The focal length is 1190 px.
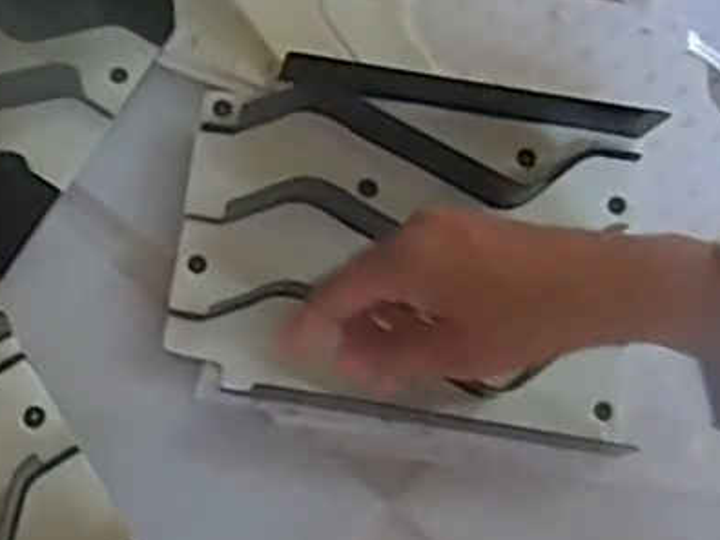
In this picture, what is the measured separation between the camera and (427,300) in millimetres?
463

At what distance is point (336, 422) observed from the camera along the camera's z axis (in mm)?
656

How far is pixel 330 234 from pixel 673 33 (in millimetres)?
242

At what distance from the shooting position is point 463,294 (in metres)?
0.460

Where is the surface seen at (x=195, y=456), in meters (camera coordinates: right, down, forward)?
(-0.090, 0.102, 0.646)

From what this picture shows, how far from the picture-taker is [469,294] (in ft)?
1.507

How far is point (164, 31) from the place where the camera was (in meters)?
0.688

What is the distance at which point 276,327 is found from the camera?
0.651 m

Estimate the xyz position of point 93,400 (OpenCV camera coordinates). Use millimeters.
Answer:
(-145, 72, 640)

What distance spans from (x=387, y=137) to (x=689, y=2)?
21.9 cm

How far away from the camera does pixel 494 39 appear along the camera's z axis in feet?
2.323

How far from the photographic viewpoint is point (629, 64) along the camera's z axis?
724 mm

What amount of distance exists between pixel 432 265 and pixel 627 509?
281 millimetres

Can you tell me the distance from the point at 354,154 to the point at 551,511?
0.735 ft

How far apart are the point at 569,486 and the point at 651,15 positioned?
281mm

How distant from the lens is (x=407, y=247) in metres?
0.464

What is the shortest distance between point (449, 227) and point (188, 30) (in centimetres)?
29.4

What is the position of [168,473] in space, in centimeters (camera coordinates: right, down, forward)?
(-10.4, 11.0, 64.3)
